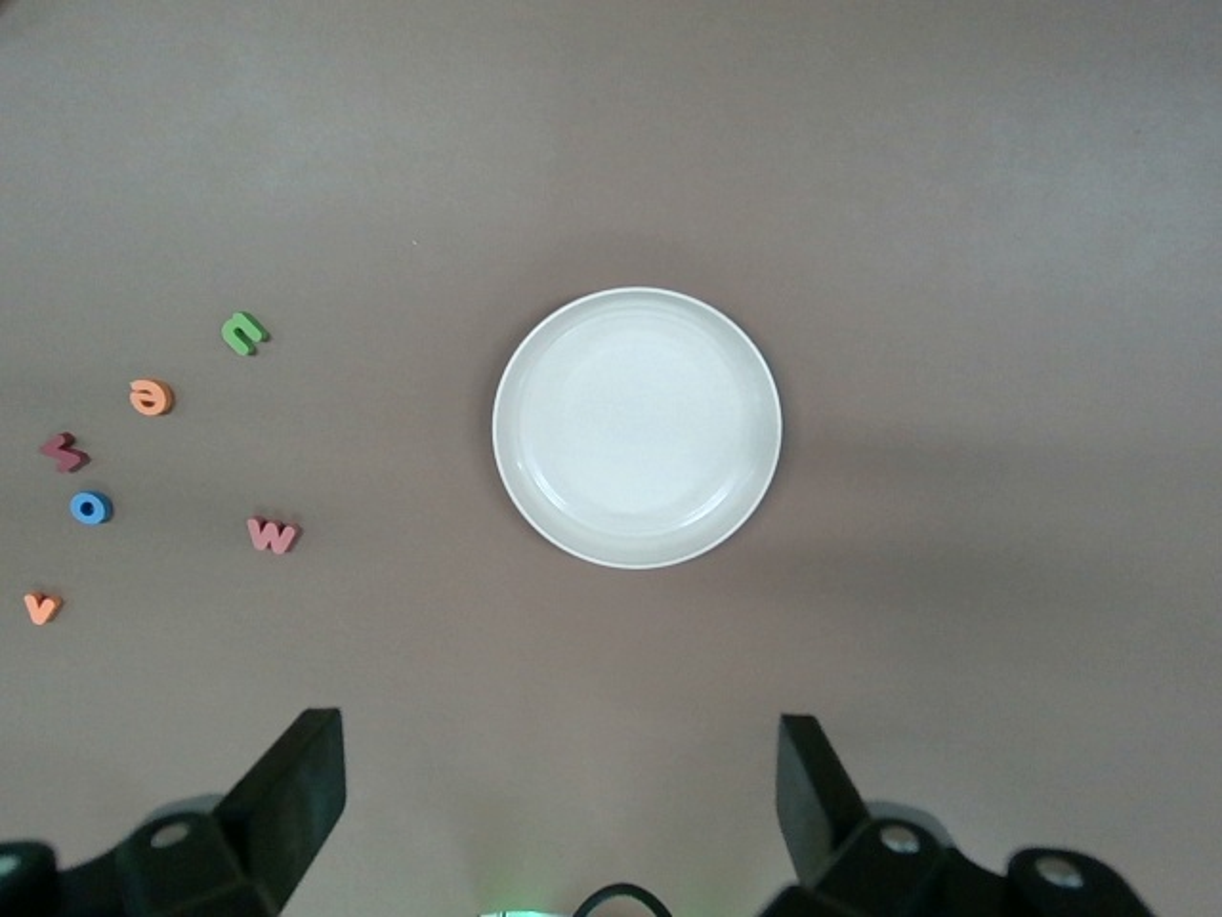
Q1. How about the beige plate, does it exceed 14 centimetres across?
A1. yes

